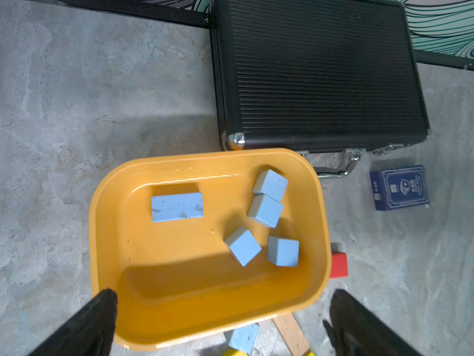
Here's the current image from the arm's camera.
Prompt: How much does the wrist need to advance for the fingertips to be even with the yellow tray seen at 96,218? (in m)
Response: 0.097 m along the approach axis.

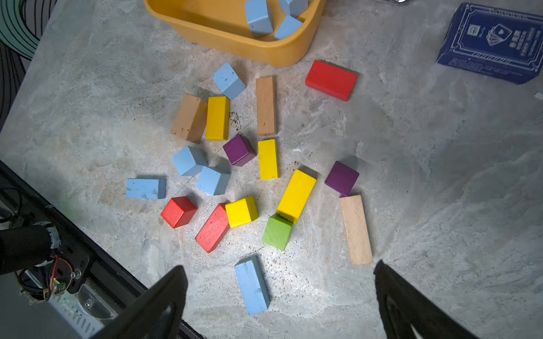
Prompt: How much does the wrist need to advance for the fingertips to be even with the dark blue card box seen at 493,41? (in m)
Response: 0.180 m along the approach axis.

